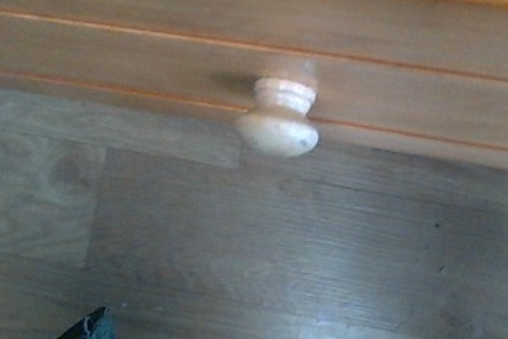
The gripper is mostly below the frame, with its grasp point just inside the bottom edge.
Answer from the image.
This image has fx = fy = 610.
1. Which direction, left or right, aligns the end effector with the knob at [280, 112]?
Left
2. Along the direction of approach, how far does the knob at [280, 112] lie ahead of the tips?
8.6 cm
